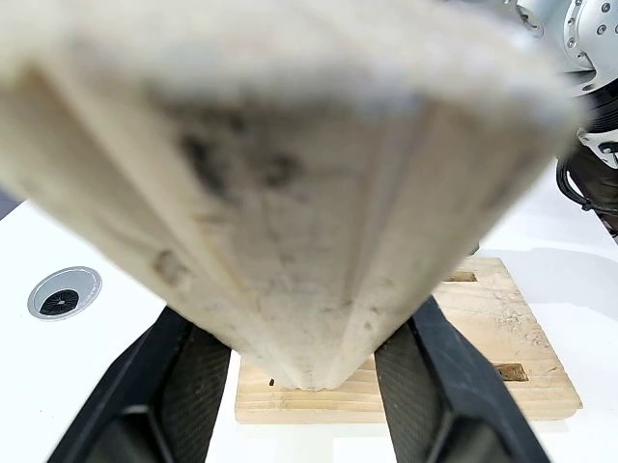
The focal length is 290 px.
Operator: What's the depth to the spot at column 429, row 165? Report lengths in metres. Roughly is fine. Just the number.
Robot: 0.04
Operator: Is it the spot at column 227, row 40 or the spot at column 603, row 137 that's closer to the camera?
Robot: spot at column 227, row 40
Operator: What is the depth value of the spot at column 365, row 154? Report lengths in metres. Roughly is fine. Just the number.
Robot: 0.04
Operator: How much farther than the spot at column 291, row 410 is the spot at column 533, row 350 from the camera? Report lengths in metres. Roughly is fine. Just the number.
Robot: 0.04
